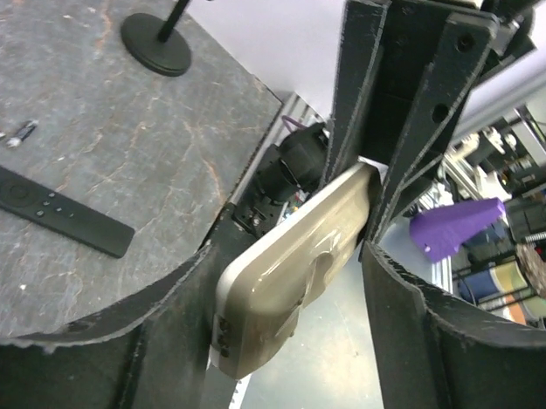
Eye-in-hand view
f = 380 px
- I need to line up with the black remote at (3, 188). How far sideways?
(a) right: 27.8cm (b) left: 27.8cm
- b
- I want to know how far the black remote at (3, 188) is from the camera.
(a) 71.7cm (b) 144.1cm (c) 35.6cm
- c
